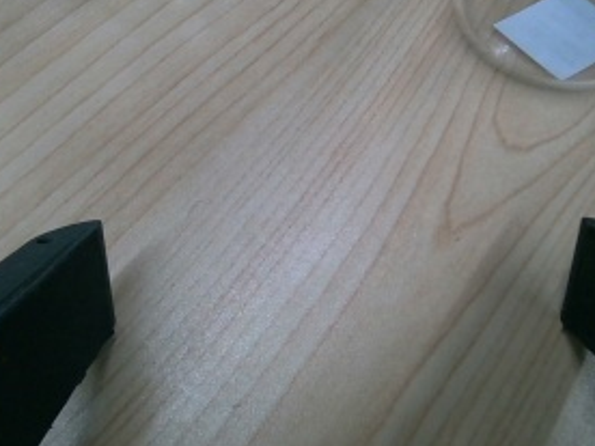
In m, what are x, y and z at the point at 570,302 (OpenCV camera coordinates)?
(0.055, 0.016, 0.096)

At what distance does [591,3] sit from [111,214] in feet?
0.492

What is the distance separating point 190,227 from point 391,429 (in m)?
0.059

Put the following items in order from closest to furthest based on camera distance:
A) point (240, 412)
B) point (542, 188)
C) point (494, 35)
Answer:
point (240, 412)
point (542, 188)
point (494, 35)

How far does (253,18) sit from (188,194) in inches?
2.37

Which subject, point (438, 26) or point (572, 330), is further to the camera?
point (438, 26)

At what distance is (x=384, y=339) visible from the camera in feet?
0.317

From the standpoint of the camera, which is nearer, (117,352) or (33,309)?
(33,309)

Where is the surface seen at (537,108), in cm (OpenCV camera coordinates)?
(6.3, -3.0, 12.2)

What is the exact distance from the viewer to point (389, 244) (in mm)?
105

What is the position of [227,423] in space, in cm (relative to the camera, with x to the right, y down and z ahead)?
(-1.3, 3.8, 8.9)

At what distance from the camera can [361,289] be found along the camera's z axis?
0.101 metres

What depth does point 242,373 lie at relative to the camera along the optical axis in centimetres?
9.3

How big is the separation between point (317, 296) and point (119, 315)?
1.64 inches

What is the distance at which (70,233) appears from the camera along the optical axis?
7.4 centimetres

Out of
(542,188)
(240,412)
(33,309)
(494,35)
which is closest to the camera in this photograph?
(33,309)

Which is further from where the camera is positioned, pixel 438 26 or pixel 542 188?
pixel 438 26

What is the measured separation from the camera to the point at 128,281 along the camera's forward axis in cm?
10.0

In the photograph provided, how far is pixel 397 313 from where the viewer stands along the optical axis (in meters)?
0.099

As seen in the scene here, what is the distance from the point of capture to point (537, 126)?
12.0 centimetres

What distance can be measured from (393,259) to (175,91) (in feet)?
0.233

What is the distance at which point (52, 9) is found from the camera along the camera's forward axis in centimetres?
13.4

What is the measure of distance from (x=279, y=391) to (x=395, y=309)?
0.029 metres
